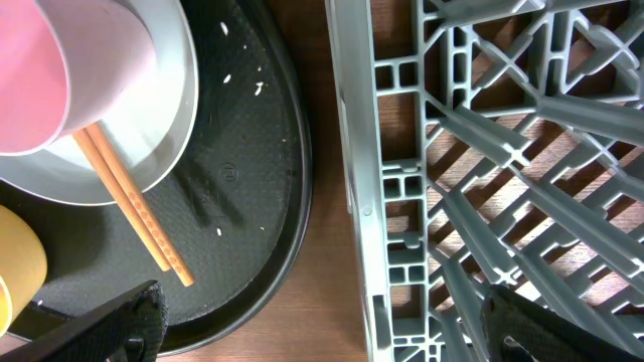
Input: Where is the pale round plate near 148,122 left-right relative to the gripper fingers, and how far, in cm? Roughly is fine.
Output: Left by 11 cm
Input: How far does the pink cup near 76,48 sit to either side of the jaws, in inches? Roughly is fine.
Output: Left by 4 in
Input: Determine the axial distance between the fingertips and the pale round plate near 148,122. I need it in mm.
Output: 139 mm
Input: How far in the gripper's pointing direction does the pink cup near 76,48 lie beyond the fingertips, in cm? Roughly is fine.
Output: 6 cm
